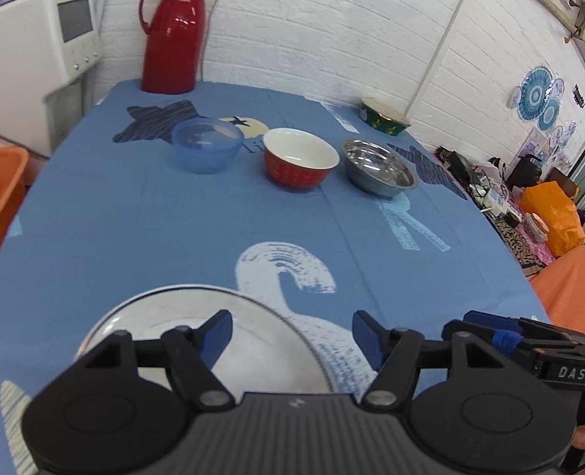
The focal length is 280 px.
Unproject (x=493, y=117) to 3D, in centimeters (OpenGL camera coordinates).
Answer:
(87.4, 53.7, -92.9)

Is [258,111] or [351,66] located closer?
[258,111]

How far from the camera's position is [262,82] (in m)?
0.698

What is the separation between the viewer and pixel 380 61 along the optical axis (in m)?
0.710

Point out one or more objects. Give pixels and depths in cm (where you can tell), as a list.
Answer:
- green bowl (384, 117): 69.3 cm
- steel bowl (380, 169)
- red bowl (299, 158)
- blue tablecloth (176, 241): 27.5 cm
- blue plastic bowl (206, 145)
- red thermos (173, 43): 46.8 cm

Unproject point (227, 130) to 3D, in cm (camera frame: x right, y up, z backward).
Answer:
(-9.5, 15.7, -38.8)

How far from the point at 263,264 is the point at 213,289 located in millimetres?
94

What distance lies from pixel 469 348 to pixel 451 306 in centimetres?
29.8

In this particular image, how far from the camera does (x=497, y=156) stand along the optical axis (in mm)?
1117

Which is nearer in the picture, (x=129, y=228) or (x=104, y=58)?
(x=129, y=228)

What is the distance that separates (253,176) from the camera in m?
0.391

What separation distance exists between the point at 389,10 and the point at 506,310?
806mm

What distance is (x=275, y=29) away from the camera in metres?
0.590

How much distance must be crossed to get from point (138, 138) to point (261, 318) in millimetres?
363

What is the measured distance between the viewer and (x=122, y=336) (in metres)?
0.083

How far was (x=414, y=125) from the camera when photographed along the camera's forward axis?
0.911 metres

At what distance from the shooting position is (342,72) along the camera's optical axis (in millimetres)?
722

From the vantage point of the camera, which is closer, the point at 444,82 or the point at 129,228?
the point at 129,228
